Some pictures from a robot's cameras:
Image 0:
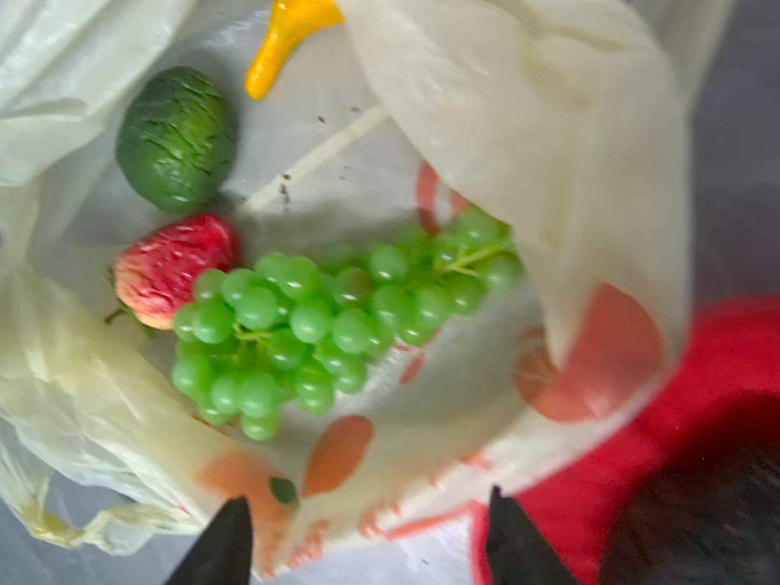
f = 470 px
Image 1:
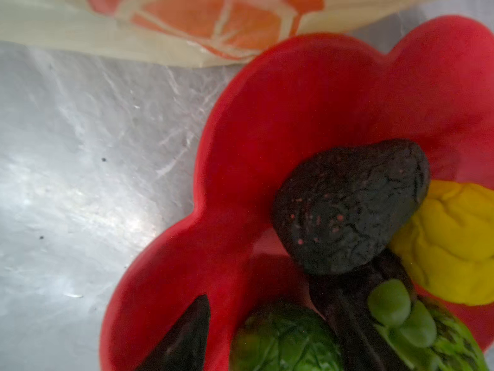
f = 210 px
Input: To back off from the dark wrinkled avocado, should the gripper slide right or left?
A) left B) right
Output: A) left
